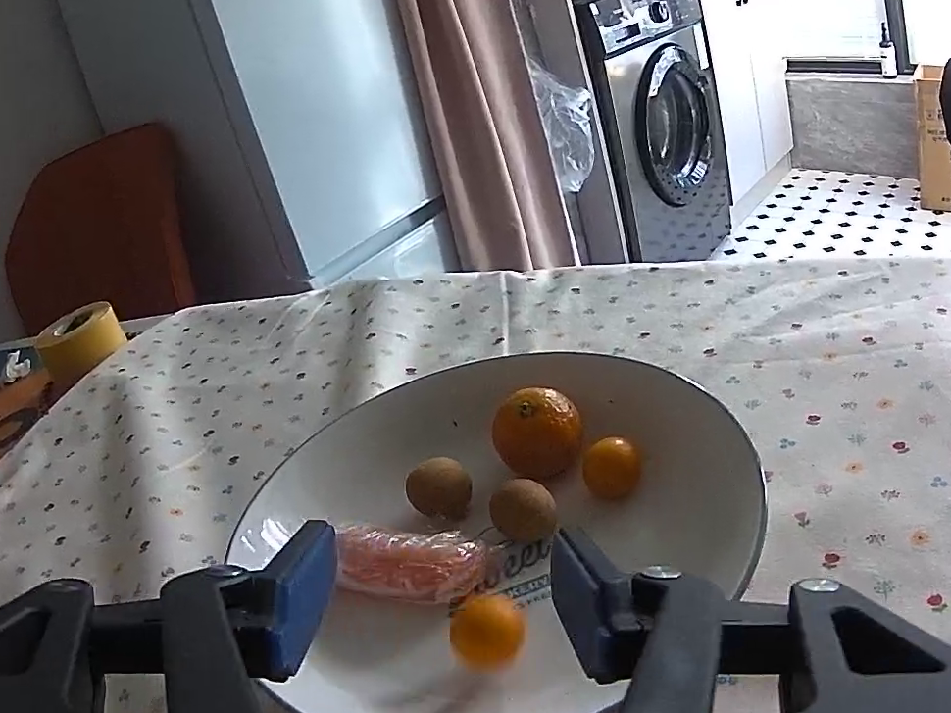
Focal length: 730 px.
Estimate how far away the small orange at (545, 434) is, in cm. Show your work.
Physical size ≈ 3.8 cm
Edges: (492, 422), (580, 442)
Size in pixels = √((580 - 492)² + (442 - 422)²) = 90 px
Distance from the camera = focal length · physical size / size in pixels = 730 · 3.8 / 90 = 30.8 cm
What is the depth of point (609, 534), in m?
0.275
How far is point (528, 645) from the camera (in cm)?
24.1
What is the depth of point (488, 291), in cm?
51.0
